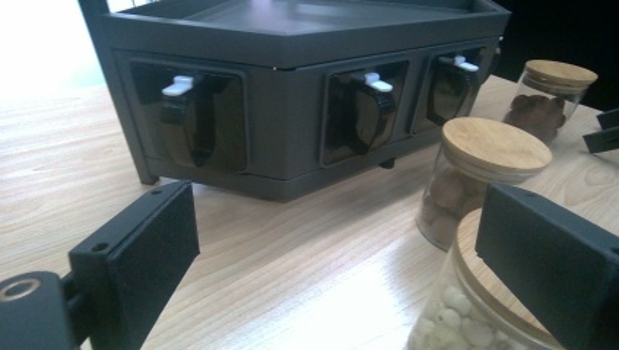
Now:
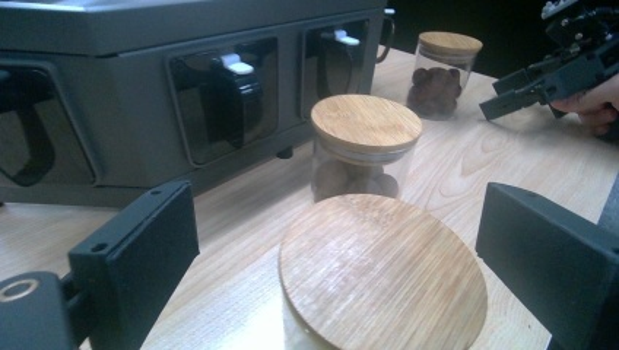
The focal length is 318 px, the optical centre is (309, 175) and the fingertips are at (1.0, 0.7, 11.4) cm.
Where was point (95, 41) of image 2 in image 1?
[282, 57]
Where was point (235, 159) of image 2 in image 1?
[352, 164]
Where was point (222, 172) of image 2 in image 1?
[339, 174]
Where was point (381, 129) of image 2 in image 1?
[512, 152]
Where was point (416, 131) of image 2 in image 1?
[547, 158]
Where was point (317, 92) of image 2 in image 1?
[427, 111]
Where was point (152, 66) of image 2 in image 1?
[316, 79]
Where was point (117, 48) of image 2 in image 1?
[296, 63]
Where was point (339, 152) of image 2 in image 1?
[469, 169]
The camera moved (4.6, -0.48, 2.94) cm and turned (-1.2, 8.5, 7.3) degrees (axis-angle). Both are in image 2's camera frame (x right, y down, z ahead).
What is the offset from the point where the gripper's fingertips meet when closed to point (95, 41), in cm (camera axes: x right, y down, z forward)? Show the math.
Match in image 1: (282, 57)
Lens distortion: small
Without the rotation = (282, 57) rotated by (1.2, -8.5, -7.3) degrees = (217, 54)
Shift in x = 217 - 95 = 122 px
Pixels from centre = 217 - 309 = -92 px
Depth = (focal length * move right - pixels from centre * move ahead) / shift = (318 * 4.6 - (-92) * 2.94) / 122 = (1462.8 - (-270.48)) / 122 = 1733.28 / 122 = 14.2 cm
Right of the camera ~ -9.7 cm
Down from the camera ~ -6.1 cm
Offset = (right, down, depth) - fingertips = (-9.7, -6.1, 14.2) - (1.0, 0.7, 11.4) = (-10.7, -6.8, 2.8) cm
Between the fingers? no
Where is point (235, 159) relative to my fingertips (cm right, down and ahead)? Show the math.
Match in image 1: (352, 164)
Lens distortion: small
Without the rotation = (352, 164) rotated by (1.2, -8.5, -7.3) degrees = (303, 155)
Shift in x = 303 - 235 = 68 px
Pixels from centre = 303 - 309 = -6 px
Depth = (focal length * move right - pixels from centre * move ahead) / shift = (318 * 4.6 - (-6) * 2.94) / 68 = (1462.8 - (-17.64)) / 68 = 1480.44 / 68 = 21.8 cm
Right of the camera = (x - centre x) * depth / focal length = (235 - 309) * 21.8 / 318 = -5.1 cm
Down from the camera = (y - centre y) * depth / focal length = (159 - 175) * 21.8 / 318 = -1.1 cm
Offset = (right, down, depth) - fingertips = (-5.1, -1.1, 21.8) - (1.0, 0.7, 11.4) = (-6.1, -1.8, 10.4) cm
Between the fingers? no
